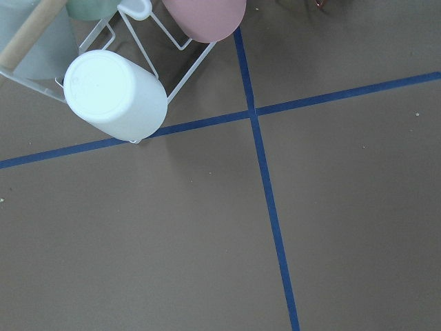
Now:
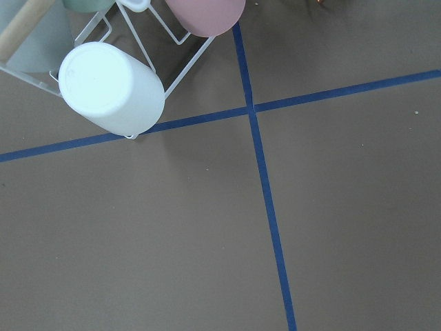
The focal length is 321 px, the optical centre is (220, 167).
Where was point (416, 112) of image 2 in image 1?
[417, 114]
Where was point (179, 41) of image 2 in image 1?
[181, 47]
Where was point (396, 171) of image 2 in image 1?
[398, 172]
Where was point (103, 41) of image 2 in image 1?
[106, 48]
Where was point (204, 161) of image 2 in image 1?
[206, 164]
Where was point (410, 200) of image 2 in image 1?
[412, 201]
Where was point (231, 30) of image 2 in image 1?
[232, 36]
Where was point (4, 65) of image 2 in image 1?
[11, 73]
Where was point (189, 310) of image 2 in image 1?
[193, 312]
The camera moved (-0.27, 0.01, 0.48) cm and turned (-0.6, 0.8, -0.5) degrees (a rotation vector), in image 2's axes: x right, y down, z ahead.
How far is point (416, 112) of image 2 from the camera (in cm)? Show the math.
In image 1: (417, 114)
Lens distortion: small
Corrected for the turn = (417, 114) rotated by (0.6, -0.8, 0.5) degrees = (412, 113)
Parallax in x = 412 − 416 = -4 px, too small to triangulate
Estimated depth ≈ 39.2 cm
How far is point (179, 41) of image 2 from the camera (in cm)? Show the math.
In image 1: (181, 47)
Lens distortion: small
Corrected for the turn = (181, 47) rotated by (0.6, -0.8, 0.5) degrees = (177, 43)
Parallax in x = 177 − 179 = -2 px, too small to triangulate
Estimated depth ≈ 39.6 cm
